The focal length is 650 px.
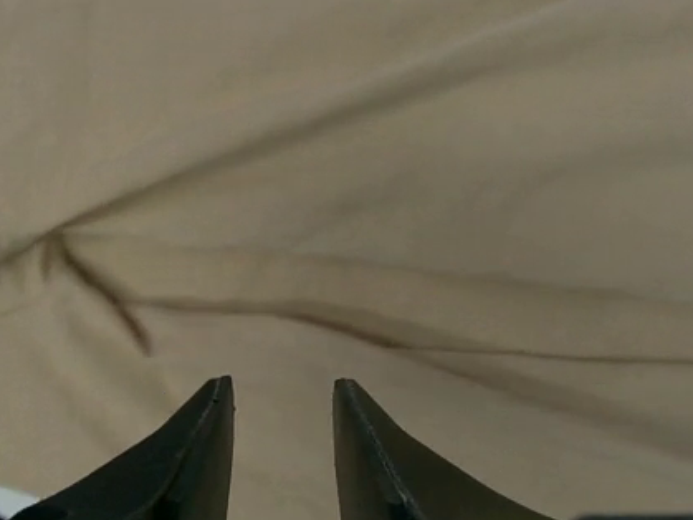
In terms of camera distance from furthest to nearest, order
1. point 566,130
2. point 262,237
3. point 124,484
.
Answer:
point 262,237, point 566,130, point 124,484

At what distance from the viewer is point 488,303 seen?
8.68 inches

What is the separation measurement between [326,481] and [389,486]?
17.0 centimetres

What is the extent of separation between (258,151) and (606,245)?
11.7cm

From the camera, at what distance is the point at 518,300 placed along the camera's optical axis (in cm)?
21.8

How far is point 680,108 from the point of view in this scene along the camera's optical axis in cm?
20.0

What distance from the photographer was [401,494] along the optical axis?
8.0 cm

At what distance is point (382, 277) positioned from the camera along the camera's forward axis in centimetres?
22.6

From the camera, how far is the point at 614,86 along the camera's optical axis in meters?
0.203

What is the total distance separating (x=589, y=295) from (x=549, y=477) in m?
0.065

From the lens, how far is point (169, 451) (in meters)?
0.094

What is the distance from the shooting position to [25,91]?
240 mm

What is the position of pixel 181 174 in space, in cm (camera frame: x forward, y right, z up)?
(23.5, -6.0, 3.1)

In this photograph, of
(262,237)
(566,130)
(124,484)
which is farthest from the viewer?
(262,237)

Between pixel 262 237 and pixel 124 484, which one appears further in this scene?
pixel 262 237

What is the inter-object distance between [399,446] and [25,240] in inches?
8.19

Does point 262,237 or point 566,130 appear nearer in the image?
point 566,130

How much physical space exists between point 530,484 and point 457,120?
0.126 meters

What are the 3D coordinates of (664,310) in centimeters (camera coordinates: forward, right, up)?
(21.0, 9.8, -1.6)

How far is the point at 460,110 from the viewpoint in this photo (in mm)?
213

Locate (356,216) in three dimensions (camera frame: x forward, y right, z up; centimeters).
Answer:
(22.5, 0.3, 1.5)

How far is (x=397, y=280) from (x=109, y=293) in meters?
0.114

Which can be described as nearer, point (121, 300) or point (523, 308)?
point (523, 308)
